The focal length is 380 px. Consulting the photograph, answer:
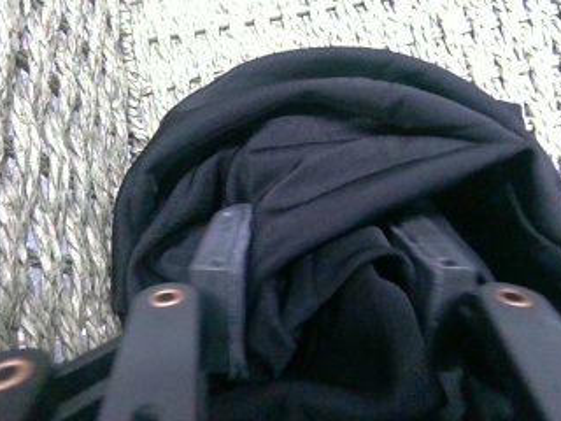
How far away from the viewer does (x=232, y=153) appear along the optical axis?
9.8 centimetres

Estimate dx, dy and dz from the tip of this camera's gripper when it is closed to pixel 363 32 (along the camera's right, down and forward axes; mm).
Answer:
(27, -87, 56)

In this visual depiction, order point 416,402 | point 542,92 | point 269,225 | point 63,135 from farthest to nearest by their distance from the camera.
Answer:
point 542,92
point 63,135
point 269,225
point 416,402

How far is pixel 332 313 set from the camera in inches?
3.18

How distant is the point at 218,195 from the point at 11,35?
2.49 inches

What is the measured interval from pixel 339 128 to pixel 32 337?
0.281ft

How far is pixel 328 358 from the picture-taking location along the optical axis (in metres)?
0.079

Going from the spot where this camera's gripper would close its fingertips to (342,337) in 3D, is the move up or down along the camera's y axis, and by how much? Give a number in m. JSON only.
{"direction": "down", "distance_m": 0.019}

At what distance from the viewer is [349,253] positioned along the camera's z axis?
0.082 m

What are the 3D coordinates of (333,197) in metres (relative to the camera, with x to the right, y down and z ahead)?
(0.012, -0.003, 0.086)

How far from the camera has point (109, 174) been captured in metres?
0.141

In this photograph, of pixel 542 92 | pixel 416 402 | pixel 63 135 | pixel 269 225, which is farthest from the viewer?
pixel 542 92

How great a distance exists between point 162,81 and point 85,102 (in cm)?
5.1

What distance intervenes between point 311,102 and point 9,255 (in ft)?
0.250

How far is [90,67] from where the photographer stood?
0.135 meters

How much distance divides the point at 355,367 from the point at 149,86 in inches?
5.86

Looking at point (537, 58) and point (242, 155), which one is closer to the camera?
point (242, 155)

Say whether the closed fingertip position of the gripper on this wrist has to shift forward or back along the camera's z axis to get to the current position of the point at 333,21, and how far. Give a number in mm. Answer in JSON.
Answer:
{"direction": "forward", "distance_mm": 58}

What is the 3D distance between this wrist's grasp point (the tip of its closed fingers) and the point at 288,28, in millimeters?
107

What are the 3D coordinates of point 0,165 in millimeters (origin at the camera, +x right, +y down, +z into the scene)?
(-62, -10, 84)

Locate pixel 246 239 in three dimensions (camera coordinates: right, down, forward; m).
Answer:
(-0.007, 0.006, 0.082)

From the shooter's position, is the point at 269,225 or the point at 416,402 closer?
the point at 416,402

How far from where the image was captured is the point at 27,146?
94mm

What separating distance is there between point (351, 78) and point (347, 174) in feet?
0.080

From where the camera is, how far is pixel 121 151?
0.506 ft

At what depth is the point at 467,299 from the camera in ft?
0.219

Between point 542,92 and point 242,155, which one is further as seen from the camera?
point 542,92
